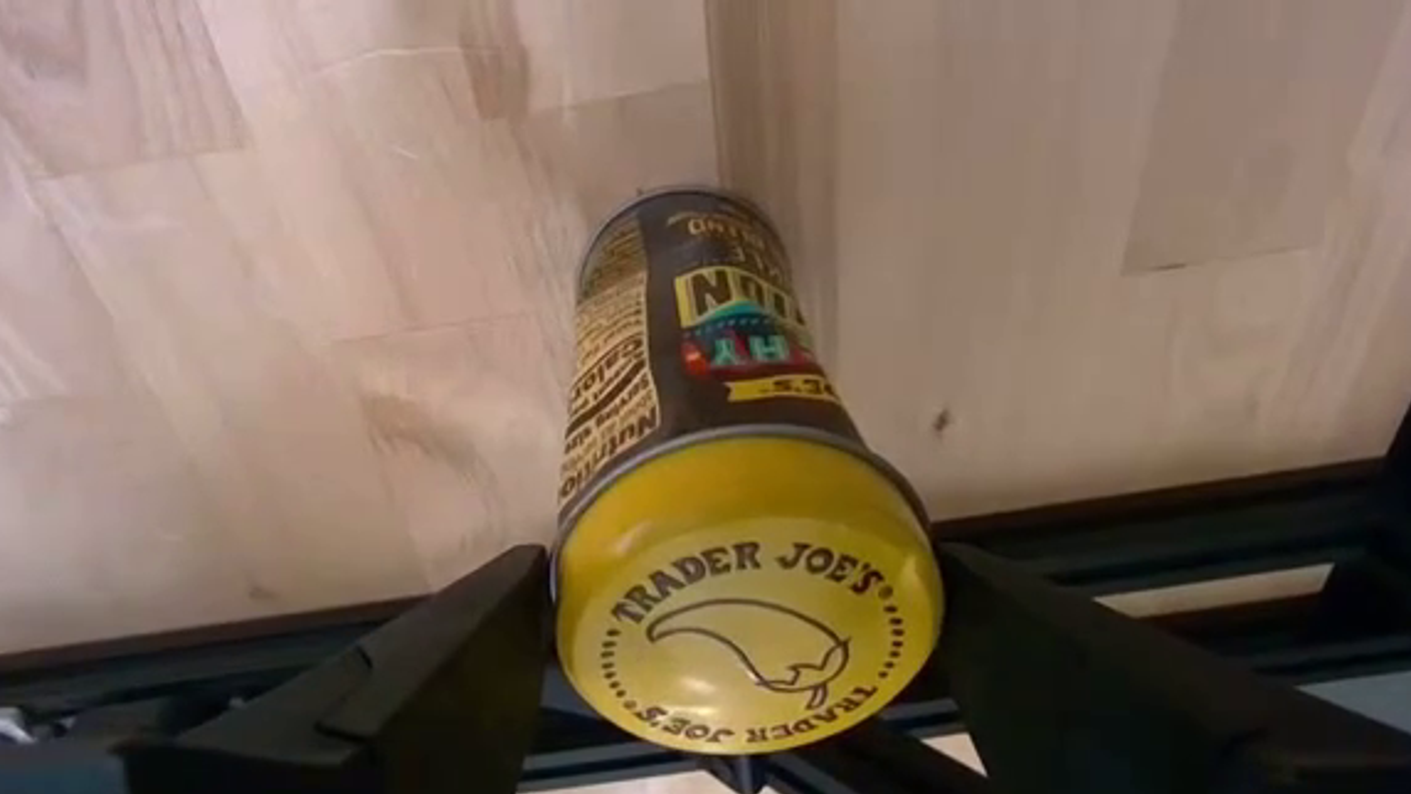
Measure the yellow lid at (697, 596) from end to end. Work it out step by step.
True span ≈ 4.3 cm
Edge pixels: (559, 601), (939, 589)
Span in the image = √((939 - 559)² + (601 - 589)²) = 380 px
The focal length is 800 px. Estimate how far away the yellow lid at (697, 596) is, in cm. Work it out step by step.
Distance = focal length × true span / span in the image = 800 × 4.3 / 380 = 9.1 cm
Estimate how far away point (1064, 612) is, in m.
0.081
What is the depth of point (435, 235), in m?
0.170
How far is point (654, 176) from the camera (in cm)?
16.6
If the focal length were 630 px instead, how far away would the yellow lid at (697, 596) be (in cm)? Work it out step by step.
Distance = focal length × true span / span in the image = 630 × 4.3 / 380 = 7.1 cm
